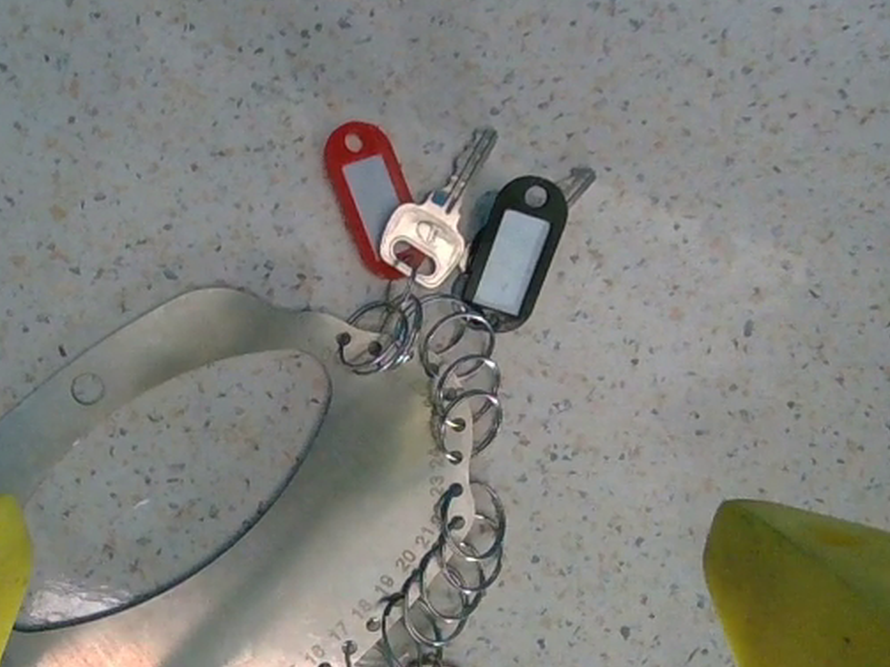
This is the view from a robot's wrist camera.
Relative to the black-tagged key at <515, 245>, the gripper is on the left.
In this photo, the way the black-tagged key at <515, 245> must go, left or right, to reach the red tag at <365, 174> is left.
Relative to the gripper, the bare silver key at <423, 227> is on the right.
